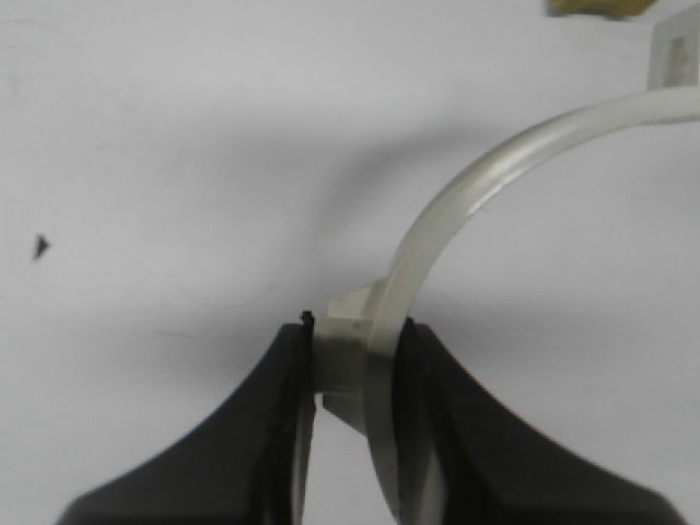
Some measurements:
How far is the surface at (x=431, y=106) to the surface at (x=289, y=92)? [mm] 54 mm
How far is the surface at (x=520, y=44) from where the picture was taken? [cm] 20.7 cm
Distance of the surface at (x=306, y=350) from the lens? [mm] 116 mm
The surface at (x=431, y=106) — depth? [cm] 20.6 cm
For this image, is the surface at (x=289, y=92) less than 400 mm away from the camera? yes
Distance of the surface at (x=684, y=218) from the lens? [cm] 22.2 cm
